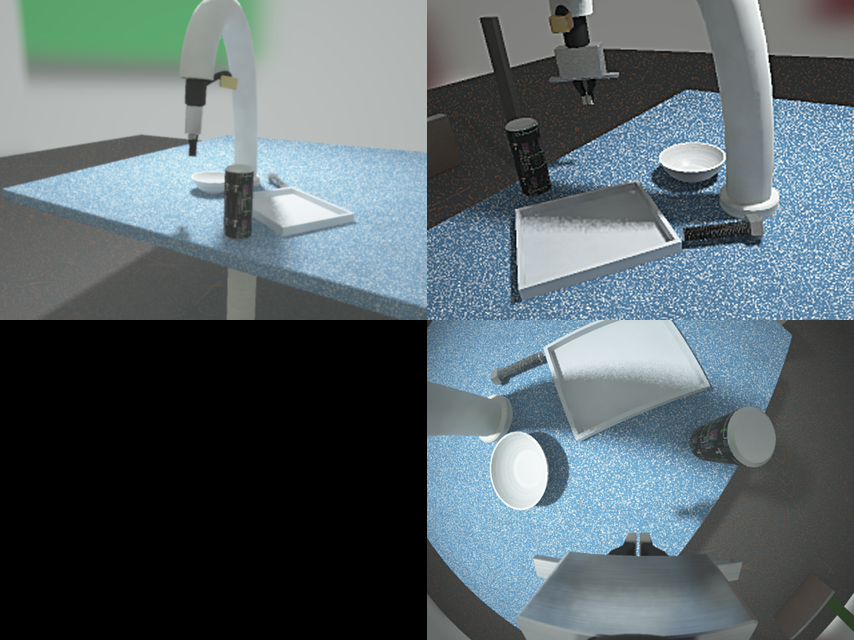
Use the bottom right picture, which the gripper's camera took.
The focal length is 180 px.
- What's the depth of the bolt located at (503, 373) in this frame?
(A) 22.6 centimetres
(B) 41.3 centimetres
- (A)
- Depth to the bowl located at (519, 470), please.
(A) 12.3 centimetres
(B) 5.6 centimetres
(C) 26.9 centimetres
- (C)
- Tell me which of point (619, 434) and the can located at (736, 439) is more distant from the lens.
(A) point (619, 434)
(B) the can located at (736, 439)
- (A)
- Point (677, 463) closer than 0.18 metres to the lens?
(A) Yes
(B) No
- (B)
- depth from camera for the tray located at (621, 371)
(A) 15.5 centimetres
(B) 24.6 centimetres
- (B)
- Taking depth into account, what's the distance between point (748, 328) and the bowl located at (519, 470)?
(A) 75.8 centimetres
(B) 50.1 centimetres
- (B)
